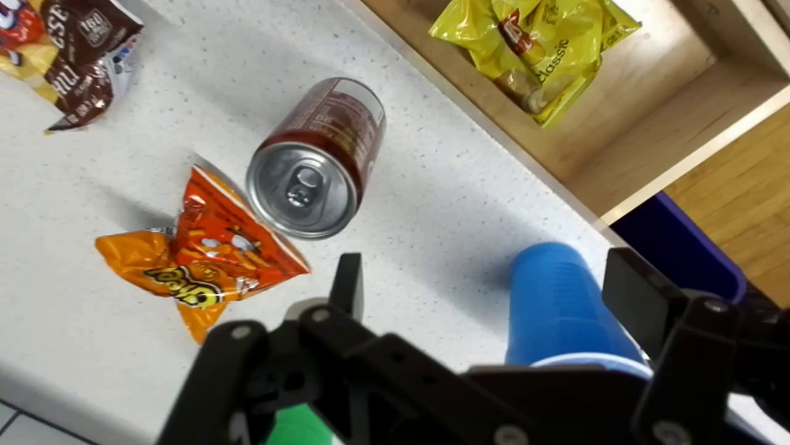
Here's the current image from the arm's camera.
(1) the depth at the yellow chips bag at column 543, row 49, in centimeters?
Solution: Estimated at 35.7 centimeters.
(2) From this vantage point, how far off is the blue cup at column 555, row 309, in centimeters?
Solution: Maybe 27.6 centimeters.
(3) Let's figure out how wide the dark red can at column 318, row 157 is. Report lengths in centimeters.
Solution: Something like 5.3 centimeters.
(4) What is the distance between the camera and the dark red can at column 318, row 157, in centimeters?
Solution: Depth: 20.5 centimeters.
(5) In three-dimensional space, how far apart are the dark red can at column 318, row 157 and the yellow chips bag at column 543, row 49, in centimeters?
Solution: roughly 23.8 centimeters
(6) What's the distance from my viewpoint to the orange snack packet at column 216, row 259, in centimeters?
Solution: Roughly 31.6 centimeters from the viewpoint.
